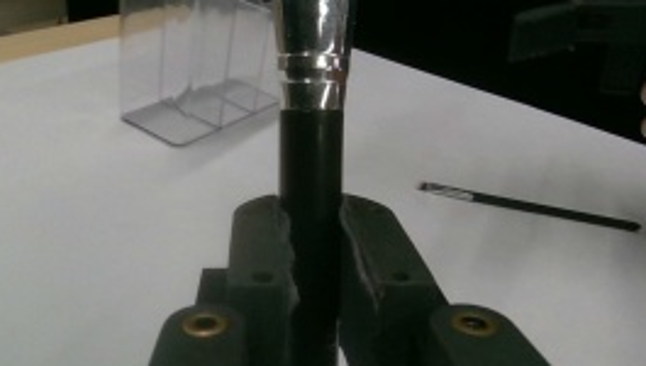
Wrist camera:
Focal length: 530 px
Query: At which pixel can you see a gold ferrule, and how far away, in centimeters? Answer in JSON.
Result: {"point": null, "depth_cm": null}
